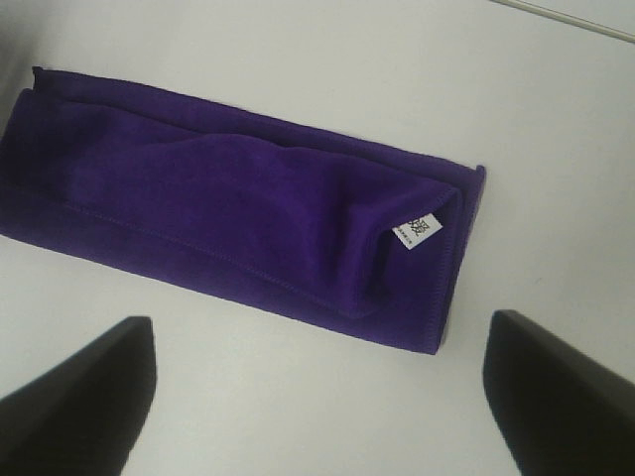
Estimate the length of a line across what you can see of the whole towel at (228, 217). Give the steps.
True size ≈ 12.2 cm
Endpoints: (210, 295), (253, 113)
Size in pixels = √((253 - 210)² + (295 - 113)²) = 187 px
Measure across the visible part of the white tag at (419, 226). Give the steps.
True size ≈ 2.4 cm
Endpoints: (400, 240), (433, 217)
Size in pixels = √((433 - 400)² + (240 - 217)²) = 40 px
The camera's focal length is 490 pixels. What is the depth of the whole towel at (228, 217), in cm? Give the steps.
Depth = focal length × true size / size in pixels = 490 × 12.2 / 187 = 32.0 cm
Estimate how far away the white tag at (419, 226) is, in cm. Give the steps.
Depth = focal length × true size / size in pixels = 490 × 2.4 / 40 = 29.4 cm
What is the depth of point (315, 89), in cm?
31.9
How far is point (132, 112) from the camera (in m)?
0.342
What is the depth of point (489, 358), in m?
0.119
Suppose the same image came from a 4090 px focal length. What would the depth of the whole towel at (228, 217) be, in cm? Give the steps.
Depth = focal length × true size / size in pixels = 4090 × 12.2 / 187 = 266.8 cm
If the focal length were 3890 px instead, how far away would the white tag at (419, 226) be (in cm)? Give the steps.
Depth = focal length × true size / size in pixels = 3890 × 2.4 / 40 = 233.4 cm
